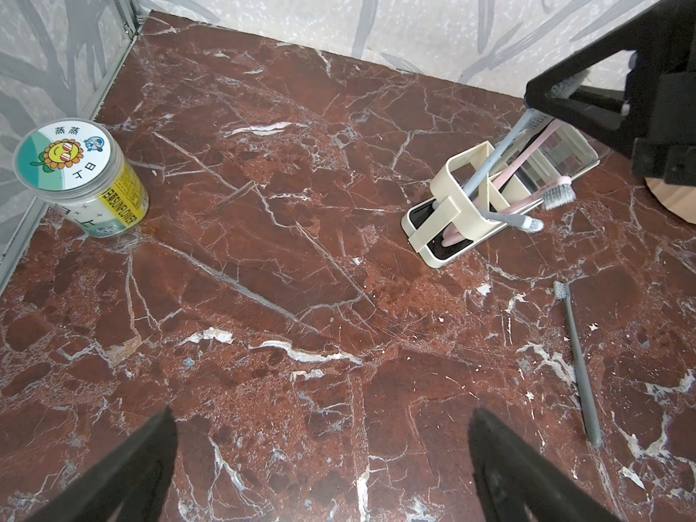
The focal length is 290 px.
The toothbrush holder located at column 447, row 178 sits 312mm from the camera.
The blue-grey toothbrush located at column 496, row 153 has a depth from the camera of 288mm.
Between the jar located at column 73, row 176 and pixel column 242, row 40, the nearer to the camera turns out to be the jar located at column 73, row 176.
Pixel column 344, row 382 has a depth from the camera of 321mm.
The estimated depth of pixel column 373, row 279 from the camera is 373mm.
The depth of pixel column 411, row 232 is 398mm.
